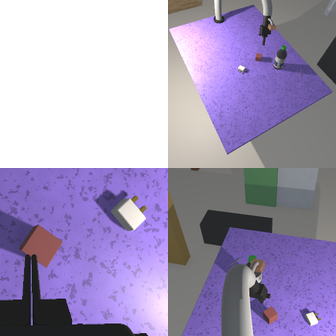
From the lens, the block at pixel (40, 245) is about 23.1 cm away.
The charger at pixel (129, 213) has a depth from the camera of 30.9 cm.
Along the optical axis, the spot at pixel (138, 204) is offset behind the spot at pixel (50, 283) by 5.7 cm.
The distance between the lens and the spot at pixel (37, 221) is 26.7 cm.
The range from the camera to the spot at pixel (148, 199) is 34.7 cm.
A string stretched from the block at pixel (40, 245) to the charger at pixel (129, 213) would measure 15.6 cm.
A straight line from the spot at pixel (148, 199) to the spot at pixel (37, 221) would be 20.1 cm long.
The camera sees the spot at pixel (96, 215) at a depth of 30.7 cm.
